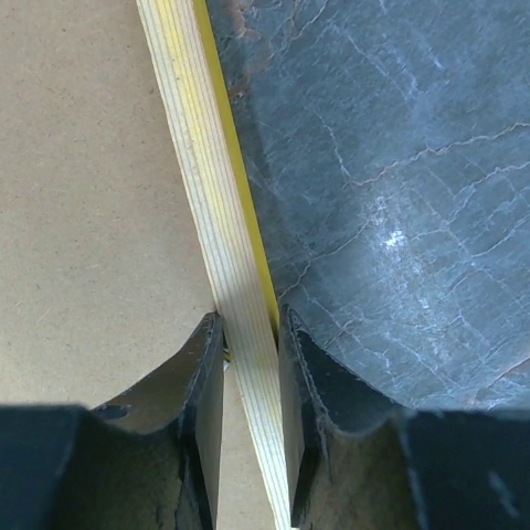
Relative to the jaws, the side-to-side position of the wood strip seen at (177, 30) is 2.1 centimetres left.
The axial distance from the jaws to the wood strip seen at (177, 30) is 5.1 centimetres.
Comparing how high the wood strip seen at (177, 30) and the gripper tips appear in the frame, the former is higher.
